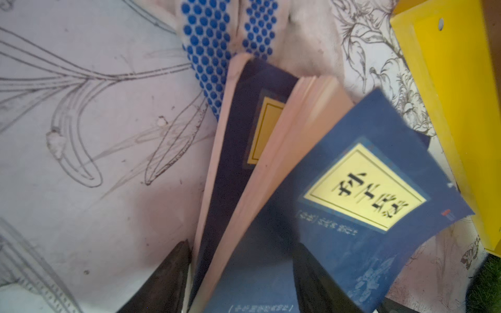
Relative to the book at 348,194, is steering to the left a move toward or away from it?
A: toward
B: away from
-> B
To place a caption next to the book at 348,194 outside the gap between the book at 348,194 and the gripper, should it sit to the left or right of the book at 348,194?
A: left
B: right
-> B
